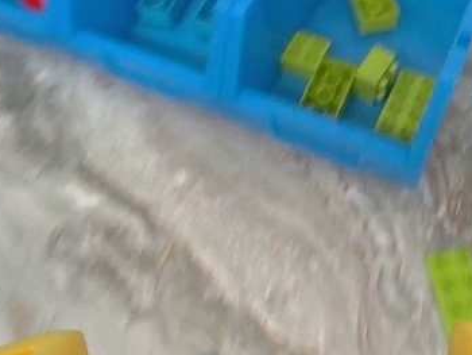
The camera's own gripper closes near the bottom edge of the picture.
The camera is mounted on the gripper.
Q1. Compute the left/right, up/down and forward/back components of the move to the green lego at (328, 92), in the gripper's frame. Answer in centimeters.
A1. 5.3 right; 6.5 down; 33.0 forward

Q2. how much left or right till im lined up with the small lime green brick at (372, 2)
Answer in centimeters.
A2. 9.6 right

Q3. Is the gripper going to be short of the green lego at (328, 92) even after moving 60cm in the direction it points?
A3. No

